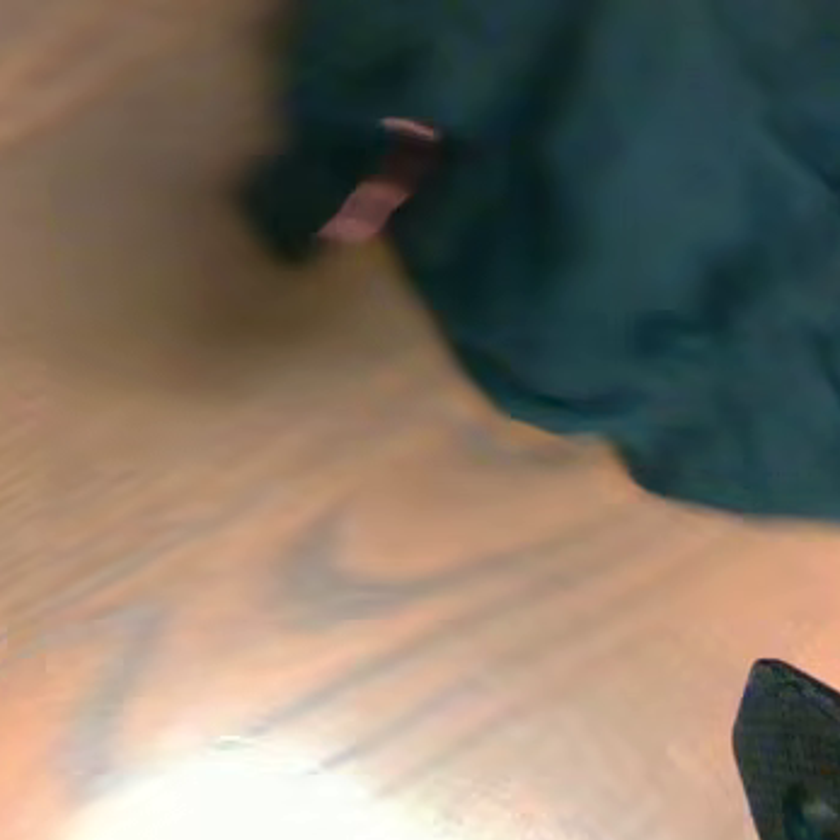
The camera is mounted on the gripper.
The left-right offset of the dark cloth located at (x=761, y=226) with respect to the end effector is 150 millimeters right.
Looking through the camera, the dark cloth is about 287 millimeters away.
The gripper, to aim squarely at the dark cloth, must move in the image up.
